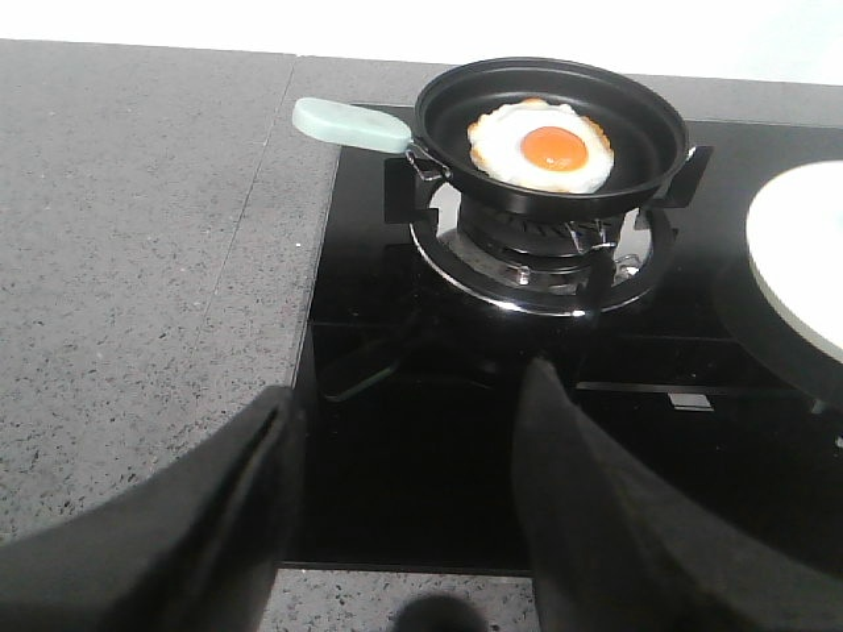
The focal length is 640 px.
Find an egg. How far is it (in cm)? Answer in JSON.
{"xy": [531, 144], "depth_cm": 39.6}
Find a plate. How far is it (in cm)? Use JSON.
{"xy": [794, 220], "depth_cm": 46.9}
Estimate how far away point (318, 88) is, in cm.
61.1
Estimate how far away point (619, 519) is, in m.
0.08
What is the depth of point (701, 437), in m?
0.34
